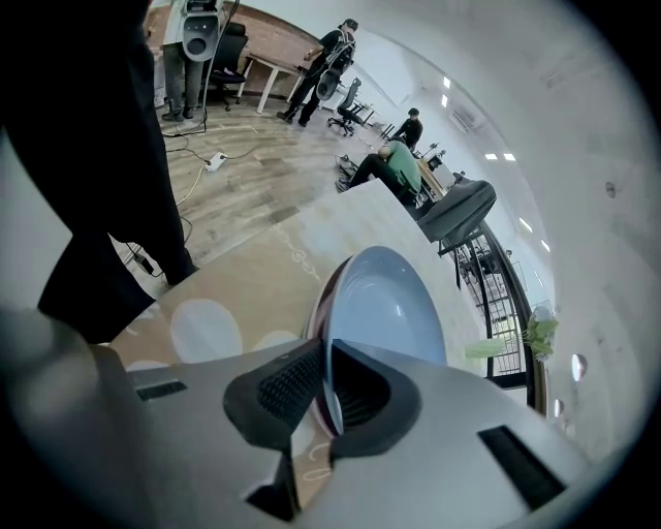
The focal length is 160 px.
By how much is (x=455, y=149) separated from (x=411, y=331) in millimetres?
5559

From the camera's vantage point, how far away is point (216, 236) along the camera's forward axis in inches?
31.19

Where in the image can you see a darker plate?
(315, 311)

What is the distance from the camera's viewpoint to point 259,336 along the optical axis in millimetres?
130

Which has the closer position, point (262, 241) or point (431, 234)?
point (262, 241)

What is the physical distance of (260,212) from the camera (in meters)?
1.019

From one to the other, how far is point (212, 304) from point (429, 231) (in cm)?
133.7

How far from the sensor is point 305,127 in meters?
2.042

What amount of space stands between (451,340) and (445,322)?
2.19 inches

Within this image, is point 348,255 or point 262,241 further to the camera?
point 348,255

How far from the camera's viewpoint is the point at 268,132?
147.9 centimetres

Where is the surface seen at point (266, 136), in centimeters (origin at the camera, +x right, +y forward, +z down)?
(-71.9, 143.5, -147.4)

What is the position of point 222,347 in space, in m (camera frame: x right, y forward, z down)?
(-0.091, 0.109, 0.072)

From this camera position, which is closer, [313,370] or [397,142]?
[313,370]

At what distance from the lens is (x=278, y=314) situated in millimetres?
147

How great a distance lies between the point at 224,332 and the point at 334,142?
3.103 m

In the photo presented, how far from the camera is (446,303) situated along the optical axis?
1.243 ft

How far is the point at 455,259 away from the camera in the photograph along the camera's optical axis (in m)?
1.252
